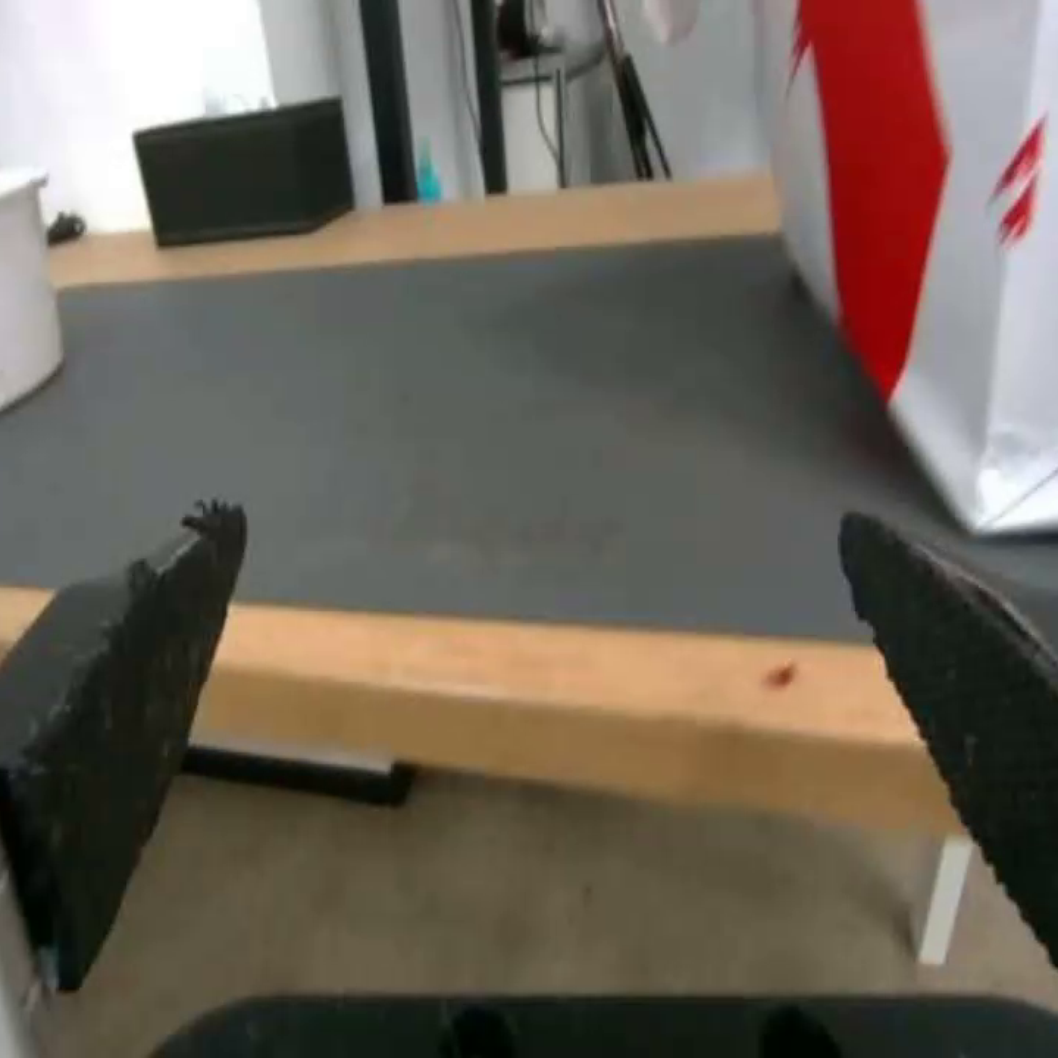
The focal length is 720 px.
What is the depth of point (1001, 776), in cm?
8.7
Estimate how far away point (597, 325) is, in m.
0.441
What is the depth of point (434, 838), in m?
1.217
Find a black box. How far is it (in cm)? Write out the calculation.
Pixel: (243, 174)
Endpoints: (146, 192), (347, 160)
Size in the image = sqrt((347 - 146)^2 + (192 - 160)^2) = 204 px
True size ≈ 22.2 cm
Depth = focal length * true size / size in the image = 720 * 22.2 / 204 = 78.4 cm
